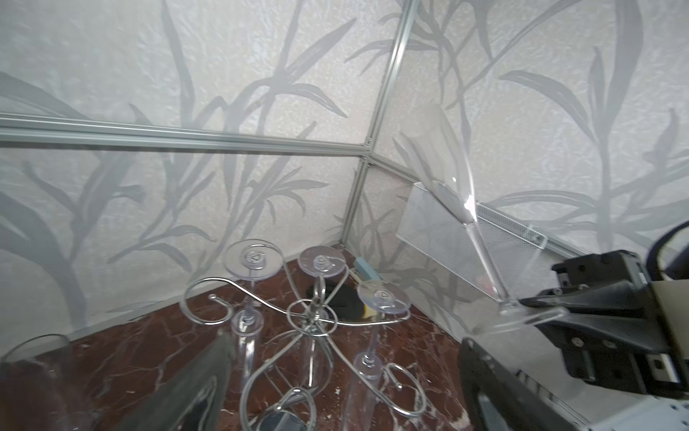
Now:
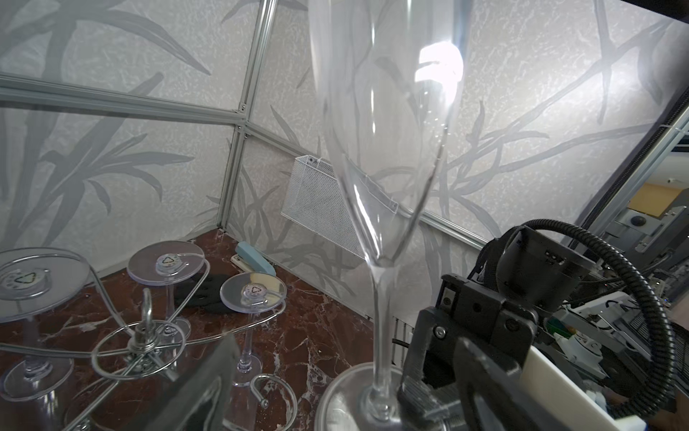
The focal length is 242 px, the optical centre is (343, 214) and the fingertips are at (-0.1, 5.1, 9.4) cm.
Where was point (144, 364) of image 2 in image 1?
[312, 329]
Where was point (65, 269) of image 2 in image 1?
[271, 255]
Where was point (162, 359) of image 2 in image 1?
[323, 329]
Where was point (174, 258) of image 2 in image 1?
[325, 259]
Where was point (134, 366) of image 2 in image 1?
[307, 328]
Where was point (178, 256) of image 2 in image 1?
[328, 258]
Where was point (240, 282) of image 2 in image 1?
[372, 286]
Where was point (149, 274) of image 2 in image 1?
[310, 267]
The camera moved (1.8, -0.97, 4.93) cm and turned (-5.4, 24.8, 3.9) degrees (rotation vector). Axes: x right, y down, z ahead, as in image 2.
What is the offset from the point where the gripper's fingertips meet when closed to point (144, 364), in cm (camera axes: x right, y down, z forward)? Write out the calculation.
Same point in image 1: (312, 329)
Lens distortion: small
Corrected for the turn = (312, 329) rotated by (5.4, -24.8, -3.9) degrees = (204, 323)
Shift in x = 204 − 144 = 60 px
Pixels from centre = 204 − 343 = -139 px
Depth = (focal length × move right − pixels from centre × move ahead) ÷ shift = (242 × 1.8 − (-139) × 4.93) ÷ 60 = (435.6 − (-685.27)) ÷ 60 = 1120.87 ÷ 60 = 18.7 cm
Right of the camera ≈ -15.4 cm
Down from the camera ≈ 10.9 cm
From the fingertips = (right, down, depth) − fingertips = (-15.4, 10.9, 18.7) − (-0.1, 5.1, 9.4) = (-15.3, 5.8, 9.3) cm
Between the fingers? no
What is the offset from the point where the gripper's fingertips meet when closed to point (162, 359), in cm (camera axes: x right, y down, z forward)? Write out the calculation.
Same point in image 1: (323, 329)
Lens distortion: small
Corrected for the turn = (323, 329) rotated by (5.4, -24.8, -3.9) degrees = (218, 320)
Shift in x = 218 − 162 = 56 px
Pixels from centre = 218 − 343 = -125 px
Depth = (focal length × move right − pixels from centre × move ahead) ÷ shift = (242 × 1.8 − (-125) × 4.93) ÷ 56 = (435.6 − (-616.25)) ÷ 56 = 1051.85 ÷ 56 = 18.8 cm
Right of the camera ≈ -14.2 cm
Down from the camera ≈ 10.6 cm
From the fingertips = (right, down, depth) − fingertips = (-14.2, 10.6, 18.8) − (-0.1, 5.1, 9.4) = (-14.1, 5.5, 9.4) cm
Between the fingers? no
